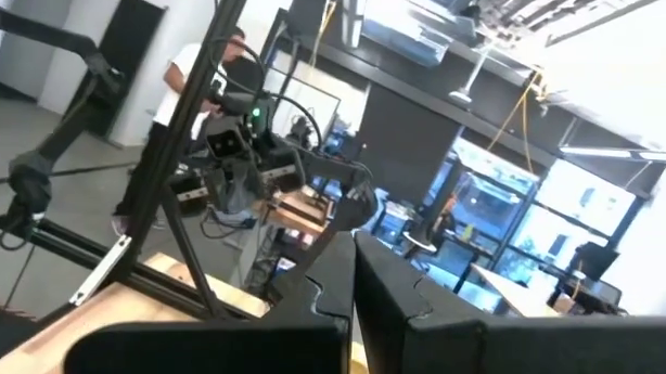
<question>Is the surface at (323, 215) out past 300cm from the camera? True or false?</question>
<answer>False</answer>
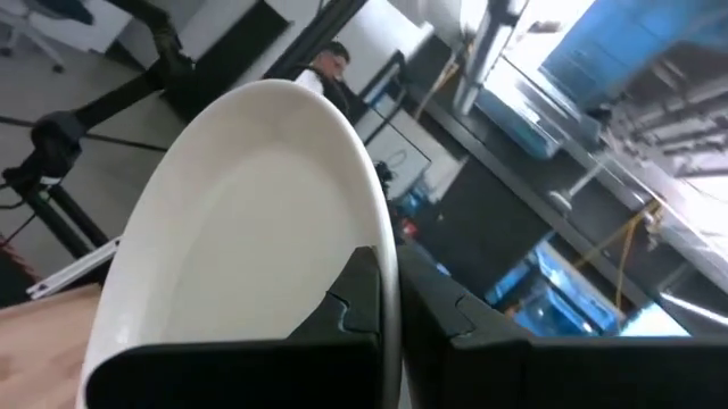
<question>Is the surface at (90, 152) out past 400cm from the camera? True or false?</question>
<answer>False</answer>
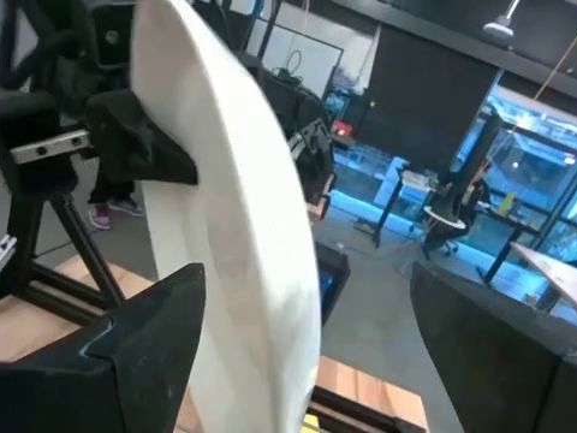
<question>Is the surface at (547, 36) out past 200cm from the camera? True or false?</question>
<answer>True</answer>
